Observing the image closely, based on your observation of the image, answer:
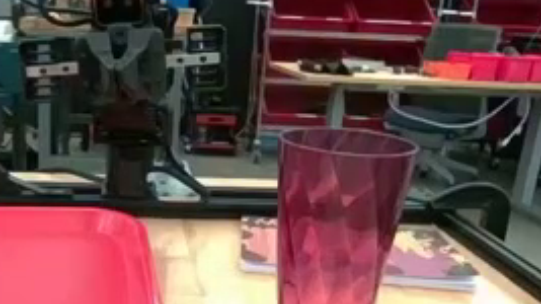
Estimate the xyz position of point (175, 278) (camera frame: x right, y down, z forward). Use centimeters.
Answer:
(-8.4, 11.1, 56.7)

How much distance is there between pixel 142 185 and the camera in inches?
28.65

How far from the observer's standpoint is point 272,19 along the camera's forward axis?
425.1 cm

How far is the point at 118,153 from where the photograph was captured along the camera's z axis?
2.338 ft

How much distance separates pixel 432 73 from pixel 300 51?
1.089 meters

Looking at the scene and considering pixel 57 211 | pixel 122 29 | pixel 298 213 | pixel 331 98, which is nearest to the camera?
pixel 298 213

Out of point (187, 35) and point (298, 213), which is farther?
point (187, 35)

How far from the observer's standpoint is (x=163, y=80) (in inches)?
22.02

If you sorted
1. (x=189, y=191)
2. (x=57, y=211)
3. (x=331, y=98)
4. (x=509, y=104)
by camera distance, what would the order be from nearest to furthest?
(x=57, y=211)
(x=189, y=191)
(x=331, y=98)
(x=509, y=104)

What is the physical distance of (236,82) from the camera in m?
4.443

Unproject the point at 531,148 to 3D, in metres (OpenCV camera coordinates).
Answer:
(1.294, 0.001, 3.683)

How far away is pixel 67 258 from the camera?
579 millimetres

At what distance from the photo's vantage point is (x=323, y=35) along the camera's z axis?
429.2 centimetres

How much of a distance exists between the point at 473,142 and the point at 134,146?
364.8 centimetres

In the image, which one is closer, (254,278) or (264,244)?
(254,278)

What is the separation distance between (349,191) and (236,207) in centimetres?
34.7

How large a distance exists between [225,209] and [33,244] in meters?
0.225

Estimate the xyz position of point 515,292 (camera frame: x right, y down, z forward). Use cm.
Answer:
(20.8, 12.4, 61.1)

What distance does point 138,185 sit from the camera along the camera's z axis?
0.725 metres

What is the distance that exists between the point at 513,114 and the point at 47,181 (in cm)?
355.5

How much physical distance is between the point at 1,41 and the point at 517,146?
3.020 meters

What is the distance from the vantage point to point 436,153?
4.301 metres

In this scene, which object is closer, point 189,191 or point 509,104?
point 189,191
